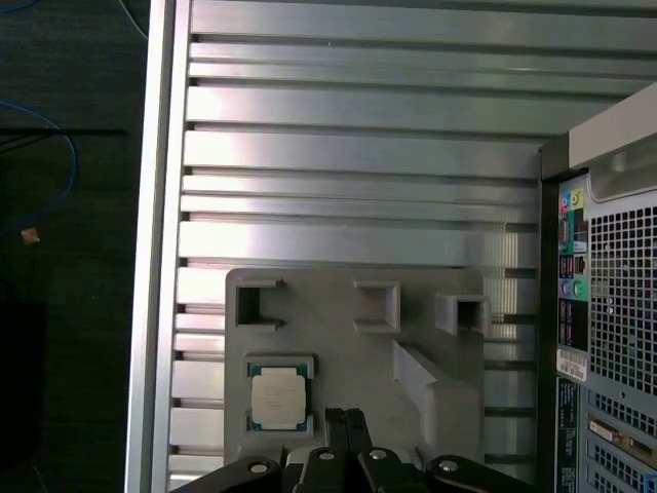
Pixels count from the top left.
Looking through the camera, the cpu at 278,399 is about 13 inches away.
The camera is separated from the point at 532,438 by 14 inches.
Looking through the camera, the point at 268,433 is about 13 inches away.
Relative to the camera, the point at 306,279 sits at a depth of 13 inches.
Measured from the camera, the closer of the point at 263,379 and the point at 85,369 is the point at 263,379.
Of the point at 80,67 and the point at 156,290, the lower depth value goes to the point at 156,290.
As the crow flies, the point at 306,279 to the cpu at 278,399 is 4 inches.
